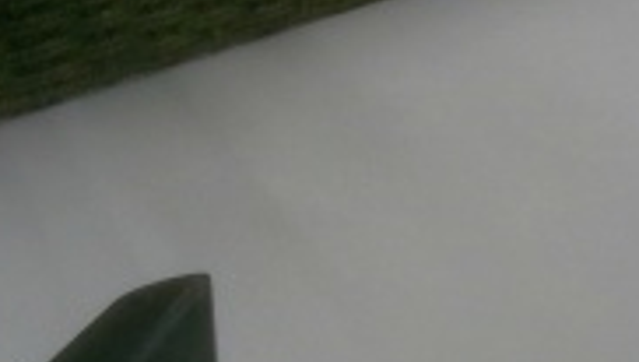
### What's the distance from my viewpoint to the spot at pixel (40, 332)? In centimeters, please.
approx. 26.6 cm

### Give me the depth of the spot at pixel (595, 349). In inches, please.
approx. 9.0 in

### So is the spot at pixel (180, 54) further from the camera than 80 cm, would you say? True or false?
false

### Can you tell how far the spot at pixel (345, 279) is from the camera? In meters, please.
approx. 0.269 m

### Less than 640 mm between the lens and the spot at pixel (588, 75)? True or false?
true

